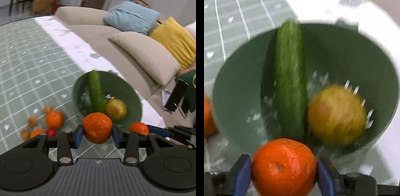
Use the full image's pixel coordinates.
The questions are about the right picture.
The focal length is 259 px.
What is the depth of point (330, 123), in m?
0.254
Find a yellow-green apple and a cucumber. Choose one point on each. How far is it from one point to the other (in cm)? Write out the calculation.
Yellow-green apple: at (336, 115), depth ~ 25.2 cm
Cucumber: at (291, 82), depth ~ 28.8 cm
Difference across the image ~ 5.6 cm
Depth difference = 28.8 - 25.2 = 3.6 cm
Total distance = sqrt(difference across the image**2 + depth difference**2) = sqrt(5.6**2 + 3.6**2) = 6.7 cm
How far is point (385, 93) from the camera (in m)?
0.260
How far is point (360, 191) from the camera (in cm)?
8.4
